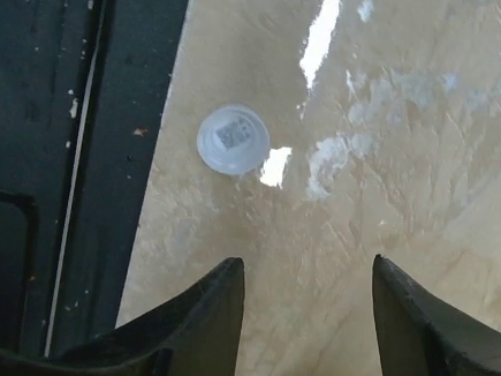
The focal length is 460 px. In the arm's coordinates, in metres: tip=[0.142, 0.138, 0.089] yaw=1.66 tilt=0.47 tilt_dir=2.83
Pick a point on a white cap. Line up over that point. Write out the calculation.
White cap: at (234, 142)
Spot straight below the gripper: (275, 176)
Offset right in the picture ≈ -0.018 m
Offset up in the picture ≈ 0.019 m
Picture right, in the arm's axes = (cos(yaw), sin(yaw)) = (cos(1.66), sin(1.66)) = (-0.089, 0.996)
Picture up, in the arm's axes = (-sin(yaw), cos(yaw)) = (-0.996, -0.089)
Move = offset right × picture right + offset up × picture up = -0.018 × (-0.089, 0.996) + 0.019 × (-0.996, -0.089) = (-0.017, -0.020) m
Target = tip + move = (0.142, 0.138) + (-0.017, -0.020) = (0.125, 0.118) m
Length of the move = √((-0.017)² + (-0.020)²) = 0.026 m
Lined up before the move (within 0.02 m)? 0.026 ≥ 0.02, so no
